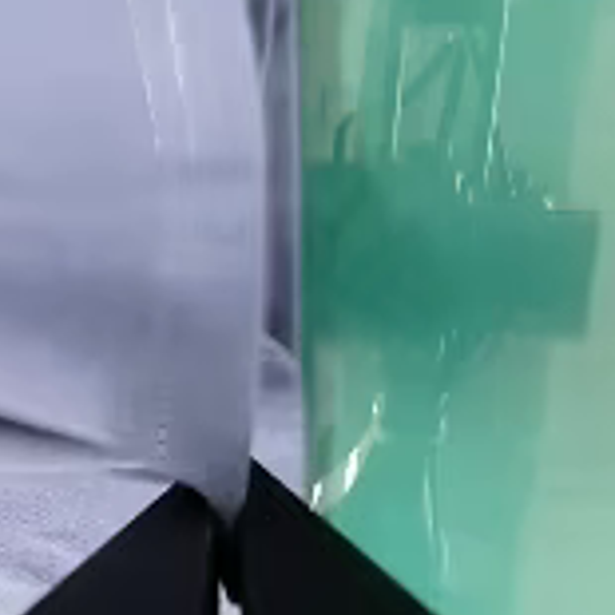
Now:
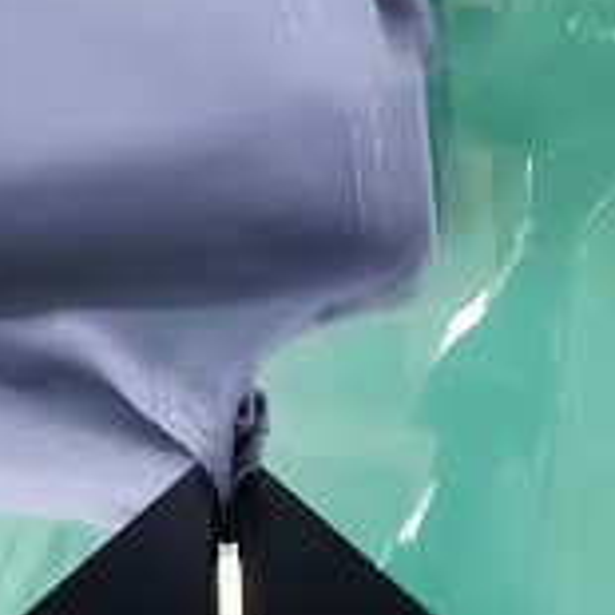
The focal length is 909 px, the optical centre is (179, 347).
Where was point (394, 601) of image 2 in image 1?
on the gripper
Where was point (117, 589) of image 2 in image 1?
on the gripper
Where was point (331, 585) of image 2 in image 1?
on the gripper
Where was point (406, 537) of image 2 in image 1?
out of view
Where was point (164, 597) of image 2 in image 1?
on the gripper
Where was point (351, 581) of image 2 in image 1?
on the gripper
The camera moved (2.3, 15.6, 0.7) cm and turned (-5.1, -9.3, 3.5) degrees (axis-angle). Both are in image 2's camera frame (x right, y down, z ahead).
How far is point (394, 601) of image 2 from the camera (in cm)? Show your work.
Match in image 1: it moves with the camera, so can't triangulate
Depth by eye ≈ 11.2 cm
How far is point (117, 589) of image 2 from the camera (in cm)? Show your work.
Match in image 1: it moves with the camera, so can't triangulate
Depth by eye ≈ 11.3 cm
